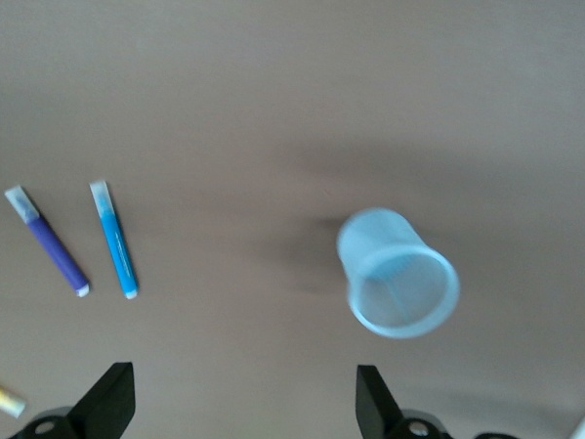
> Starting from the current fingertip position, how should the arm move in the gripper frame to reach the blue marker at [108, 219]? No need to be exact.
Left: 16 centimetres; up: 5 centimetres; forward: 23 centimetres.
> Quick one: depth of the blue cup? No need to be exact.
39 centimetres.
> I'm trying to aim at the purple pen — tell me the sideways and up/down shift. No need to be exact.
Left: 24 centimetres; up: 5 centimetres.
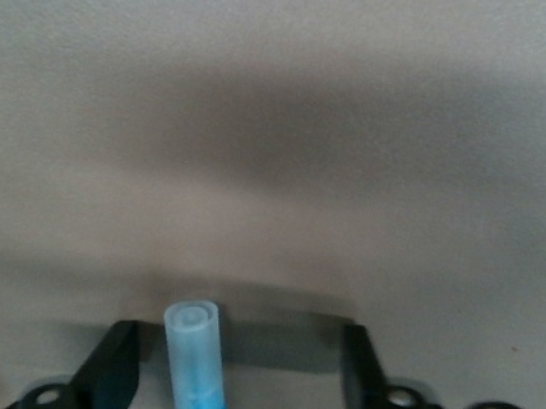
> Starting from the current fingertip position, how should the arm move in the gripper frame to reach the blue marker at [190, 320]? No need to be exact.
Left: 1 centimetre; up: 2 centimetres; back: 2 centimetres.
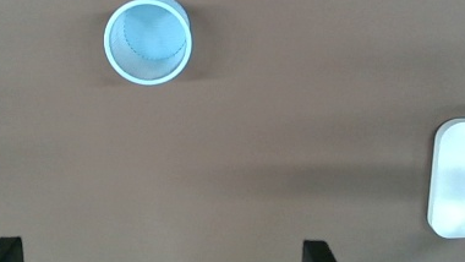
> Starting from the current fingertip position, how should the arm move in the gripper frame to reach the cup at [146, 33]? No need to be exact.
Left: 5 centimetres; up: 7 centimetres; forward: 42 centimetres.
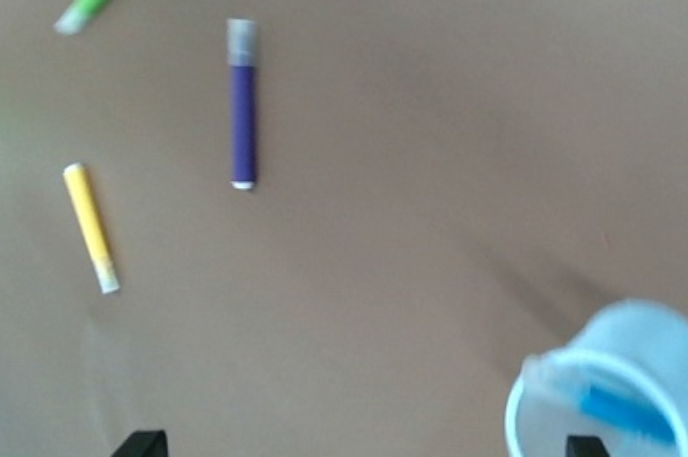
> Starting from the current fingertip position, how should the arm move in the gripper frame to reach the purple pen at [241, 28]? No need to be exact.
Left: 12 centimetres; up: 15 centimetres; forward: 37 centimetres.
